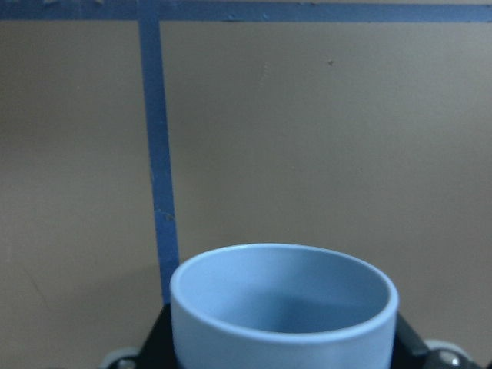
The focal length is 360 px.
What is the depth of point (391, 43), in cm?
19.6
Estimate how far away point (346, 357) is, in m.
0.113
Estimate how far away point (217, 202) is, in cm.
18.4
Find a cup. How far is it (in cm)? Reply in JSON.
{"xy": [258, 305], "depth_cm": 16.3}
